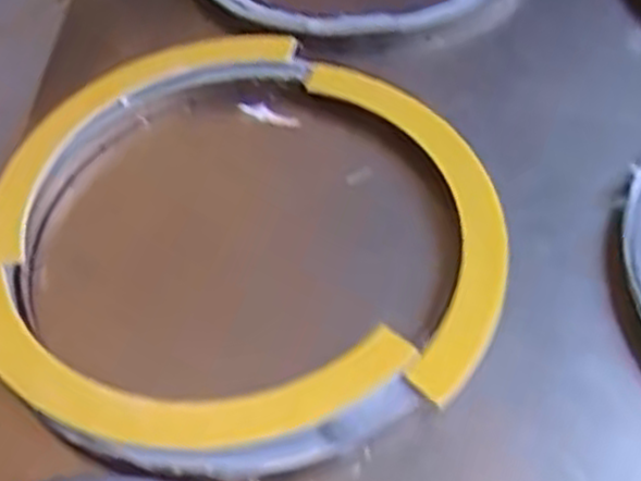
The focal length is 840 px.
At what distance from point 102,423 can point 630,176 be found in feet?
1.256

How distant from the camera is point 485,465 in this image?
1.593ft

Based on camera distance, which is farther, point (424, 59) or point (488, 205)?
point (424, 59)

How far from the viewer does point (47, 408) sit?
0.488m

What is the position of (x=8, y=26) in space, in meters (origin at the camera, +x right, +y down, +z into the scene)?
(-0.725, -0.497, 1.929)

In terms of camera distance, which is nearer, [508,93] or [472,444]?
[472,444]

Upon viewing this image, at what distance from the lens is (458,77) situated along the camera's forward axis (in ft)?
2.156

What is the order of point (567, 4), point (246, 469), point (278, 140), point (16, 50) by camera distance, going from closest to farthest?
point (246, 469) → point (278, 140) → point (567, 4) → point (16, 50)

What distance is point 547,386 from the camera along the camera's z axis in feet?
1.680

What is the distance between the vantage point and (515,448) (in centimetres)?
49.2

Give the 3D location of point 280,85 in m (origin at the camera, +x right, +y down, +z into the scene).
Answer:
(-0.031, -0.120, 0.647)

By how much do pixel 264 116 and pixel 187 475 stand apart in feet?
0.948

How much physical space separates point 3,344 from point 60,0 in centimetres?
161.8

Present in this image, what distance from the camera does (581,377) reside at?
0.512 metres

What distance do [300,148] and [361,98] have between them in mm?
60

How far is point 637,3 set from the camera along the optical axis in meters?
0.723

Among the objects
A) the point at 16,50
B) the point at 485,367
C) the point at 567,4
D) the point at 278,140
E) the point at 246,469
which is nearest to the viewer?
the point at 246,469

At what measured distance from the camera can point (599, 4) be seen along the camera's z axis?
72.0cm

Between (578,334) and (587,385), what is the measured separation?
35mm

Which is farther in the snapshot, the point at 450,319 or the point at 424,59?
the point at 424,59

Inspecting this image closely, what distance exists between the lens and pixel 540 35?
2.233 feet

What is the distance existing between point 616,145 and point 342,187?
0.654 ft

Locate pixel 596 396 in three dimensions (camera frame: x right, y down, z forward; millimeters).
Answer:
(164, 92, 505)
